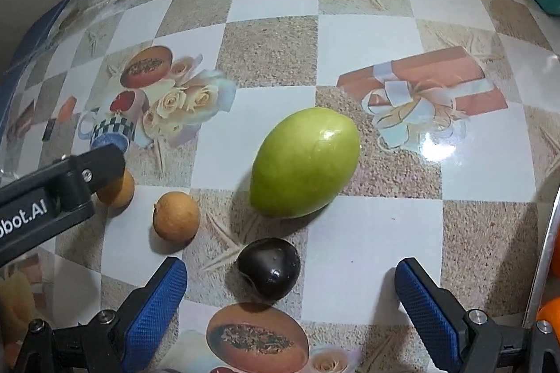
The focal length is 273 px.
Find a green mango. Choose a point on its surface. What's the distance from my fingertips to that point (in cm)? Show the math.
Where the fingertips would meet: pixel (291, 259), depth ≈ 12.9 cm
Green mango: pixel (304, 163), depth ≈ 10.0 cm
Forward = object depth − fingertip depth = 10.0 − 12.9 = -2.9 cm
Right of the fingertips ≈ 0.5 cm
Down from the fingertips ≈ -4.5 cm
Total distance = √(forward² + right² + down²) = √((-2.9)² + 0.5² + (-4.5)²) = 5.4 cm
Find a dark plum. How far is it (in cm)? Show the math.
Position in the image: (269, 275)
Opposite edges: (252, 242), (292, 288)
Size in the image = √((292 − 252)² + (288 − 242)²) = 61 px
Physical size ≈ 2.6 cm
Distance = focal length × physical size ÷ size in the image = 273 × 2.6 ÷ 61 = 11.6 cm
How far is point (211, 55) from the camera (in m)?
0.166
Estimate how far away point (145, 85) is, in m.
0.173
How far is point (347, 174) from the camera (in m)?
0.108
